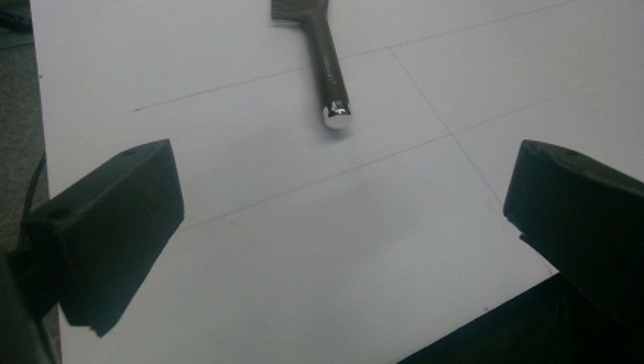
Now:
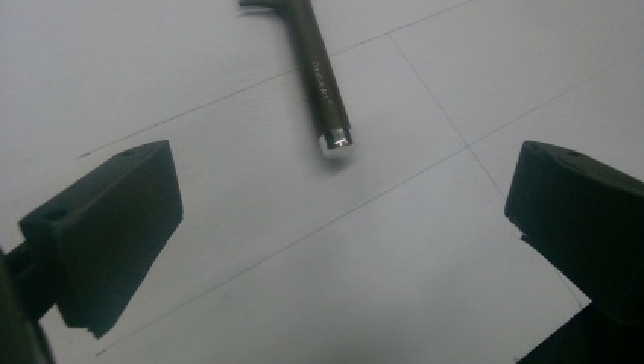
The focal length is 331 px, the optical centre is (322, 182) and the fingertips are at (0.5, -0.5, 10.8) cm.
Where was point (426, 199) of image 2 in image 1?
[410, 170]
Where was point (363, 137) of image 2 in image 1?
[360, 118]
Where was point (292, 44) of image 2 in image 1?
[310, 49]
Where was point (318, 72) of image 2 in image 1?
[327, 62]
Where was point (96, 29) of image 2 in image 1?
[158, 27]
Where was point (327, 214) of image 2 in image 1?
[323, 172]
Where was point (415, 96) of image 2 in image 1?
[407, 93]
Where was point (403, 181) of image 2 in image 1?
[391, 154]
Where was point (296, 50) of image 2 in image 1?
[312, 50]
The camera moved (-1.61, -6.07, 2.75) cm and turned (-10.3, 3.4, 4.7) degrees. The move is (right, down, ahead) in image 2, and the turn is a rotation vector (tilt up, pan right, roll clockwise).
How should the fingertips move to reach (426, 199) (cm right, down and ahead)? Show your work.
Match in image 1: (410, 170)
Lens distortion: small
Without the rotation = (410, 170) rotated by (10.3, -3.4, -4.7) degrees = (387, 103)
Parallax in y = 103 − 199 = -96 px
Pixels from centre = 103 − 182 = -79 px
Depth = (focal length × move down − pixels from centre × move ahead) ÷ parallax = (331 × (-6.07) − (-79) × 2.75) ÷ (-96) = (-2009.17 − (-217.25)) ÷ (-96) = -1791.92 ÷ (-96) = 18.7 cm
Right of the camera = (x − centre x) × depth ÷ focal length = (426 − 322) × 18.7 ÷ 331 = 5.9 cm
Down from the camera = (y − centre y) × depth ÷ focal length = (199 − 182) × 18.7 ÷ 331 = 1.0 cm
Offset = (right, down, depth) − fingertips = (5.9, 1.0, 18.7) − (0.5, -0.5, 10.8) = (5.4, 1.5, 7.9) cm
Would the fingertips close on that exact spot? no
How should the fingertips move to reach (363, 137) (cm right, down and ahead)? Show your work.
Match in image 1: (360, 118)
Lens distortion: small
Without the rotation = (360, 118) rotated by (10.3, -3.4, -4.7) degrees = (334, 52)
Parallax in y = 52 − 137 = -85 px
Pixels from centre = 52 − 182 = -130 px
Depth = (focal length × move down − pixels from centre × move ahead) ÷ parallax = (331 × (-6.07) − (-130) × 2.75) ÷ (-85) = (-2009.17 − (-357.5)) ÷ (-85) = -1651.67 ÷ (-85) = 19.4 cm
Right of the camera = (x − centre x) × depth ÷ focal length = (363 − 322) × 19.4 ÷ 331 = 2.4 cm
Down from the camera = (y − centre y) × depth ÷ focal length = (137 − 182) × 19.4 ÷ 331 = -2.6 cm
Offset = (right, down, depth) − fingertips = (2.4, -2.6, 19.4) − (0.5, -0.5, 10.8) = (1.9, -2.1, 8.6) cm
Would the fingertips close on that exact spot? no
